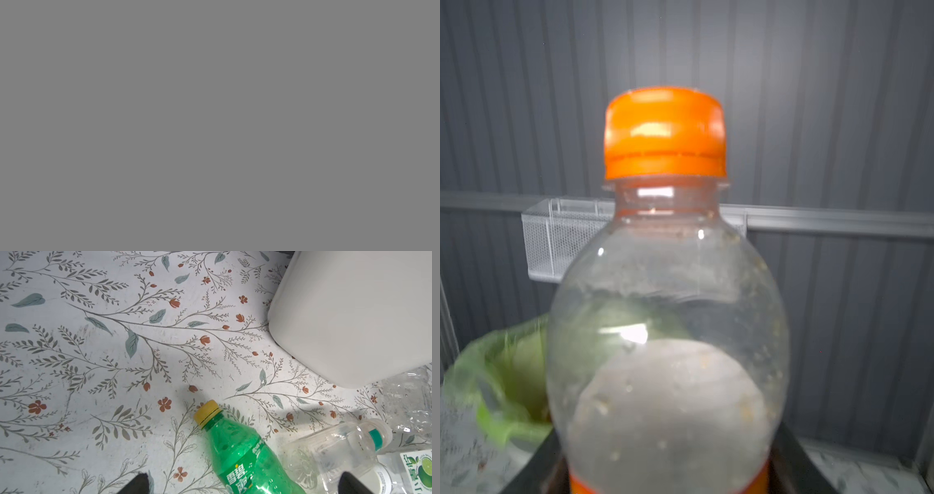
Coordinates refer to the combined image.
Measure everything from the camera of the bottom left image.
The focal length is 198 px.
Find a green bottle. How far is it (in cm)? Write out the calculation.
Location: (253, 476)
Endpoints: (230, 493), (278, 458)
Apparent span = √((278 - 230)² + (493 - 458)²) = 59 px
Actual span ≈ 5.8 cm
Depth = focal length · actual span / apparent span = 198 · 5.8 / 59 = 19.5 cm
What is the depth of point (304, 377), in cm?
32.6
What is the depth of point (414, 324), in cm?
18.9
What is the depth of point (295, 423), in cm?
29.0
